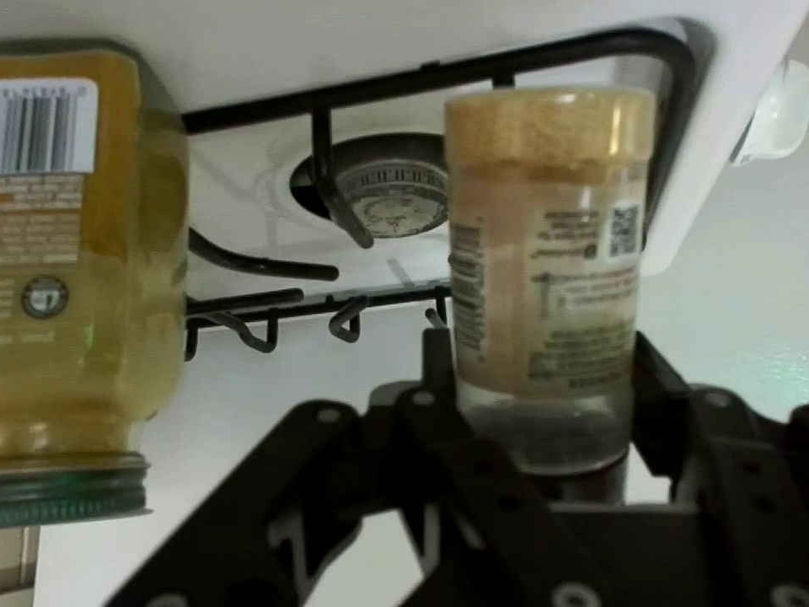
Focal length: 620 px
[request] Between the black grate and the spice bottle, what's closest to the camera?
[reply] The nearer to the camera, of the black grate and the spice bottle, is the spice bottle.
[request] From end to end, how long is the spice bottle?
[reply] The physical length of the spice bottle comes to roughly 7.8 centimetres.
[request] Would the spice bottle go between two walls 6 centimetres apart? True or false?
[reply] True
